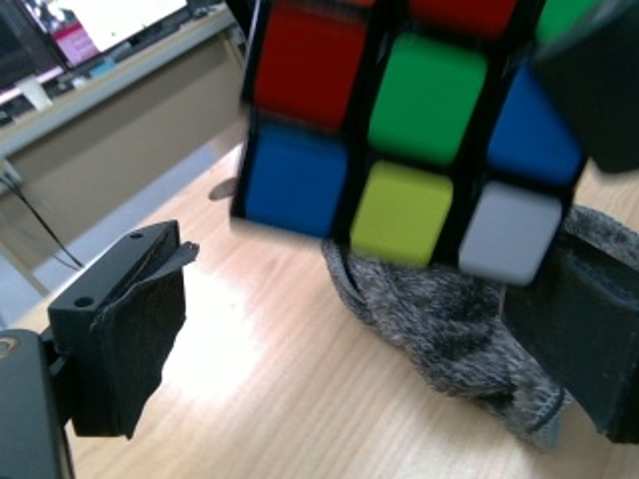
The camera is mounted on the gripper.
shallower of the cube at (406,128) and the grey knitted cloth at (450,324): The cube.
excess range of the surface at (28,150) relative to the surface at (462,120): 127.0 centimetres.
measured depth of the surface at (414,394): 21.1 centimetres.
est. distance the grey knitted cloth at (450,324) to the cube at (406,128): 14.1 centimetres.
the surface at (82,186) depth (from camera): 146.1 centimetres.
extra camera distance the surface at (174,144) compared to the surface at (172,322): 157.0 centimetres.
